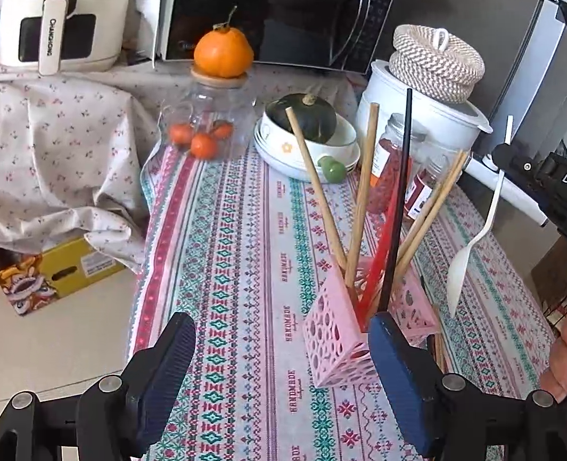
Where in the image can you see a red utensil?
(378,258)

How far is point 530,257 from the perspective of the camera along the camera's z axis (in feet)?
3.957

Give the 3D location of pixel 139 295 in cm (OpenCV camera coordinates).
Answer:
(-14.3, 6.4, 29.6)

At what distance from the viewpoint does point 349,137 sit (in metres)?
0.504

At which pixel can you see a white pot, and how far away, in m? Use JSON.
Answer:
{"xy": [421, 113], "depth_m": 0.444}

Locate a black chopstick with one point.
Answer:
(400,203)

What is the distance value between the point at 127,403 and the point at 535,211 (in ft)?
2.176

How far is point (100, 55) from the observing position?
42.1cm

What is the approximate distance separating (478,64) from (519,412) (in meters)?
0.536

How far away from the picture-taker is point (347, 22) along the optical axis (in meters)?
0.550

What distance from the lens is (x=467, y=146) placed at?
482mm

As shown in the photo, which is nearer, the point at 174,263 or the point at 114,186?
the point at 174,263

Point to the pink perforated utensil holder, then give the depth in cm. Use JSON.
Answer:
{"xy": [342, 338], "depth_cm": 22.8}

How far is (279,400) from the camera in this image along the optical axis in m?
0.251

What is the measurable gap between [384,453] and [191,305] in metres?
0.227

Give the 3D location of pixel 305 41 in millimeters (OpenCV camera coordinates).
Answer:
(43, -361, 551)

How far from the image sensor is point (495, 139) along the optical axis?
610 millimetres

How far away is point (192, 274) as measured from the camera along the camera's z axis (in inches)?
12.72

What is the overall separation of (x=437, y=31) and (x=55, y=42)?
23.16 inches

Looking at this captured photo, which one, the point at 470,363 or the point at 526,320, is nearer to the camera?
the point at 470,363

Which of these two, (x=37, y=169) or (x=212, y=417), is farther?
(x=37, y=169)

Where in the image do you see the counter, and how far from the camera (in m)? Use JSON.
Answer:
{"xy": [239, 407], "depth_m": 0.238}
